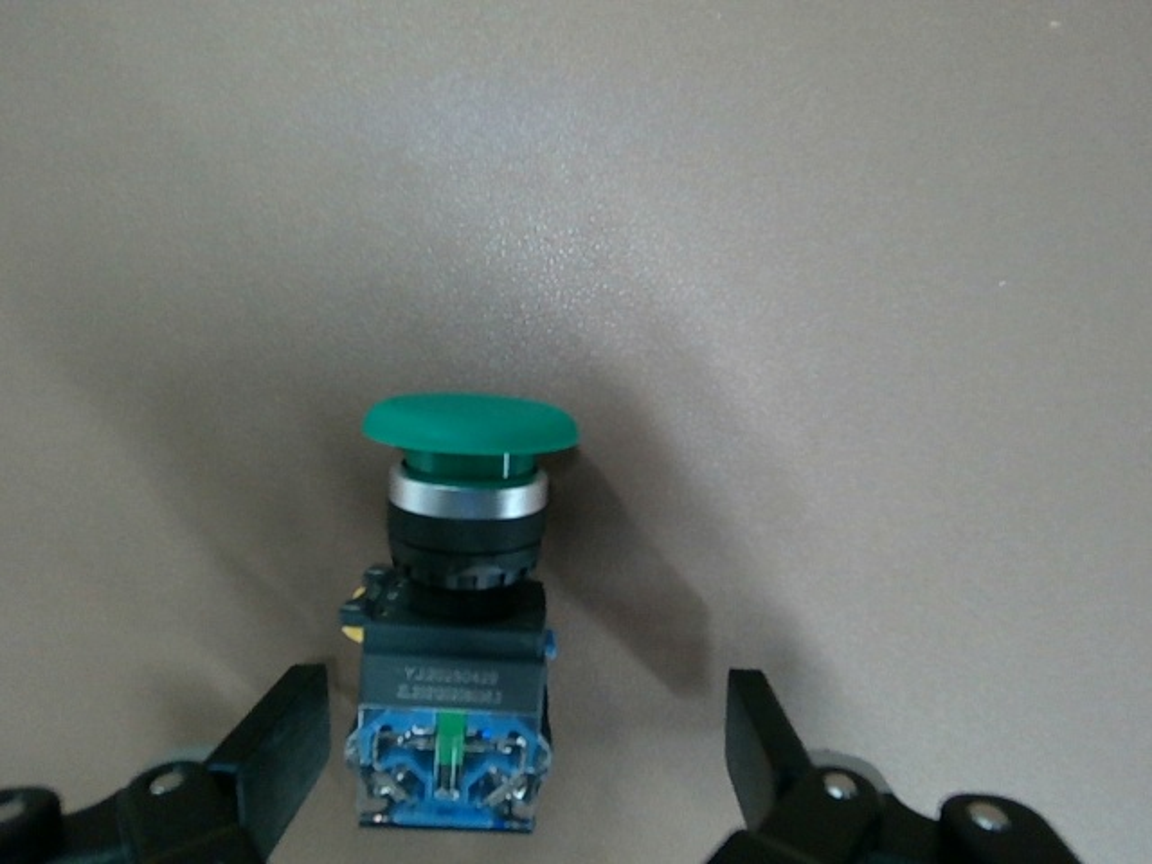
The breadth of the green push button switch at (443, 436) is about 16 mm.
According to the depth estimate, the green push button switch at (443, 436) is 115 mm from the camera.
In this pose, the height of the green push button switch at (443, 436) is 31 mm.
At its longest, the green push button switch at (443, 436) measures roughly 37 mm.
